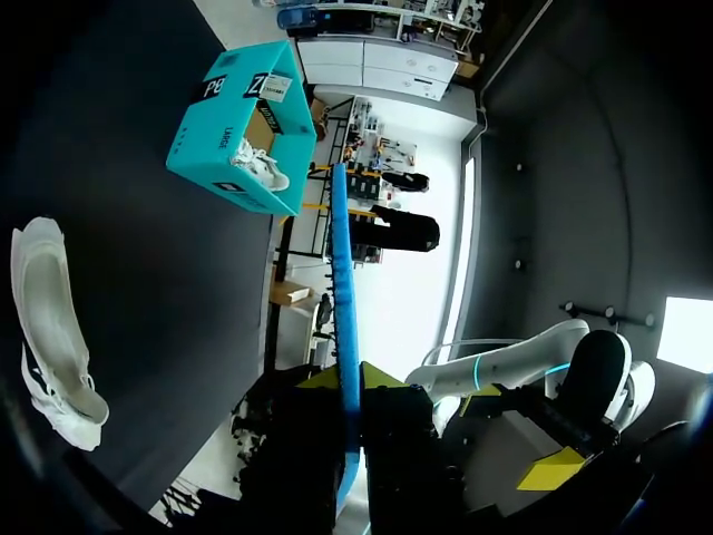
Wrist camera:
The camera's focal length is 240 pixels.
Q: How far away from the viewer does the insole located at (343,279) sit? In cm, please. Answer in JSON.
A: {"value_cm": 8.3}
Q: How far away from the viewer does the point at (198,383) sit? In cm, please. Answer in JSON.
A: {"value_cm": 45.6}
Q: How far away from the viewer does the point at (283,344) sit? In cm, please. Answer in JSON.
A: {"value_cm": 334.4}
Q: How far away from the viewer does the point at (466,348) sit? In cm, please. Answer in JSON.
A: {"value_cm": 292.9}
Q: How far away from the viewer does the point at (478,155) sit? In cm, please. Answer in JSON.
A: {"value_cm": 289.4}
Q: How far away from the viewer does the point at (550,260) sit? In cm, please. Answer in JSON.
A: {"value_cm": 201.7}
